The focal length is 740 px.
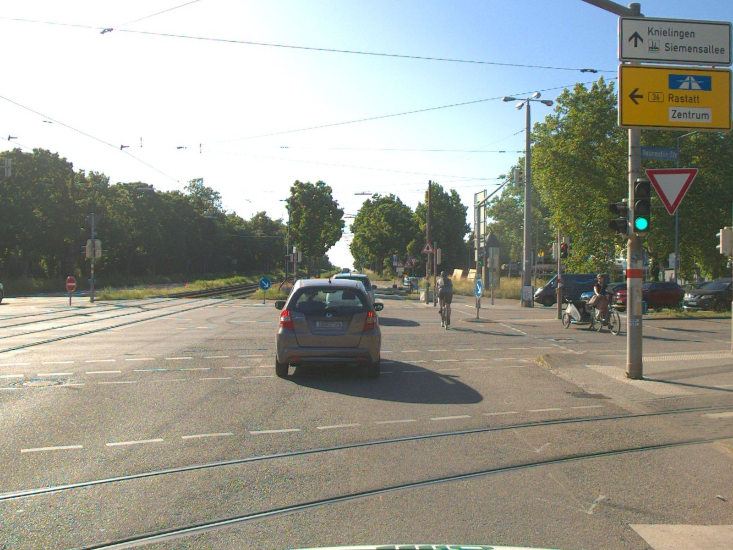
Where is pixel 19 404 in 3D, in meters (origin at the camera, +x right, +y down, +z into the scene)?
(-4.35, 1.55, 9.49)

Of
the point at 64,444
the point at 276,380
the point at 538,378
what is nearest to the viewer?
the point at 64,444

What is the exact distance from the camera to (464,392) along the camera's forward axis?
10.7 meters

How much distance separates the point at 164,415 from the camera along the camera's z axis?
8.66 m

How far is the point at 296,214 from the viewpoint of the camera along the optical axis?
64.6m

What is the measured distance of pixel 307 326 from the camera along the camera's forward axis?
11.0 meters

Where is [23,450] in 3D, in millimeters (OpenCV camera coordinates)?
(-3196, 1554, 7035)

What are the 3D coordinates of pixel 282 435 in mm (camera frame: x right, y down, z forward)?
(-861, 1574, 7669)

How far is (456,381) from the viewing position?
38.9ft

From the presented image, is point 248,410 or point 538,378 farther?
point 538,378

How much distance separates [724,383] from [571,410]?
399 cm

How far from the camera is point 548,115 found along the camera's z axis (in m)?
60.9

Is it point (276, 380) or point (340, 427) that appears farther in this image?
point (276, 380)

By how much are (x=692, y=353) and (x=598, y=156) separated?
43.2 metres

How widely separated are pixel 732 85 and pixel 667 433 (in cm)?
701

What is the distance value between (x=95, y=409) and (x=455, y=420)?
4.34 metres

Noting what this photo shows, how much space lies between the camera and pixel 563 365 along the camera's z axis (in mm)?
13948

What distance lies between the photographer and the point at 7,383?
37.3 ft

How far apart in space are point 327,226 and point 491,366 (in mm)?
53123

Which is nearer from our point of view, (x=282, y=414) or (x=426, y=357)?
(x=282, y=414)

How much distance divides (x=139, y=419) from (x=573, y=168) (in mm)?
51981

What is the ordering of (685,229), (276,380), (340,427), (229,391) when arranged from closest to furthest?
(340,427), (229,391), (276,380), (685,229)

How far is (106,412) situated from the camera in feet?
29.5
